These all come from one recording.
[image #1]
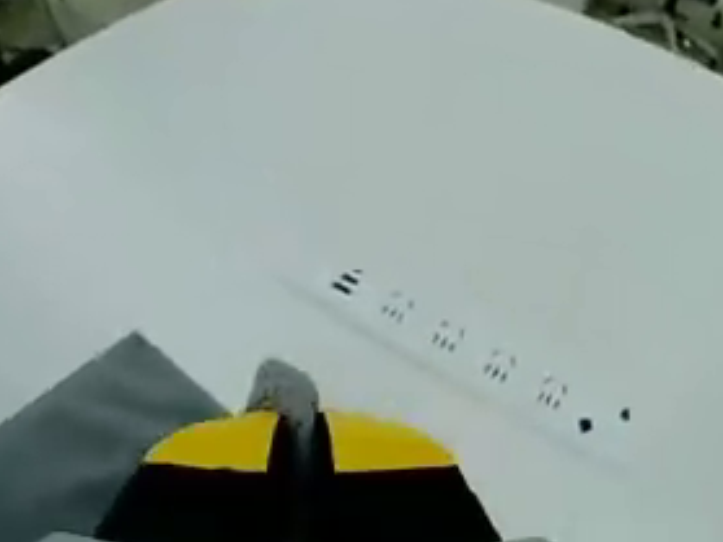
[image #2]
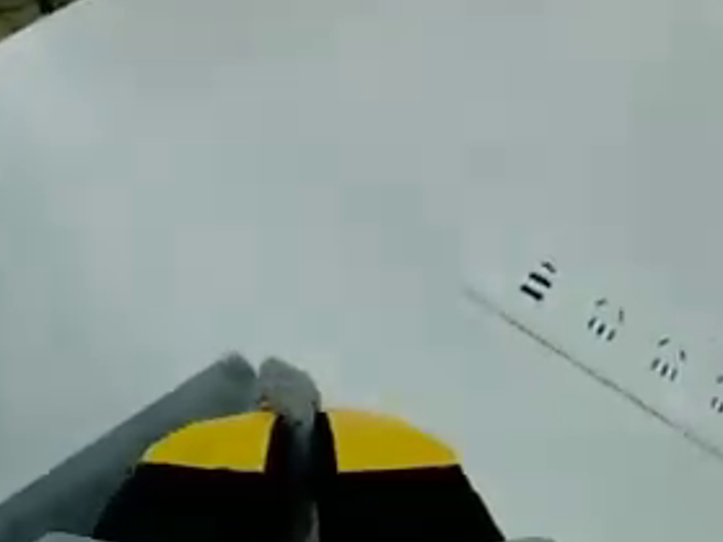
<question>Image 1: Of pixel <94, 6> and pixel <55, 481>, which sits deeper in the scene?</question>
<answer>pixel <94, 6></answer>
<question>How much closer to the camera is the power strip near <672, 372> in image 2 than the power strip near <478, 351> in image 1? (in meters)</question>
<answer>0.126 m</answer>
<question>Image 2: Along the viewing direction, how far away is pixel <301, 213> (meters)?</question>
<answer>0.303 m</answer>
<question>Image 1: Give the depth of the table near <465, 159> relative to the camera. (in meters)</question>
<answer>0.498 m</answer>
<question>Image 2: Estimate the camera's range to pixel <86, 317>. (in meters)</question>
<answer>0.258 m</answer>
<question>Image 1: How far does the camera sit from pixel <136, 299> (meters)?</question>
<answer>0.381 m</answer>
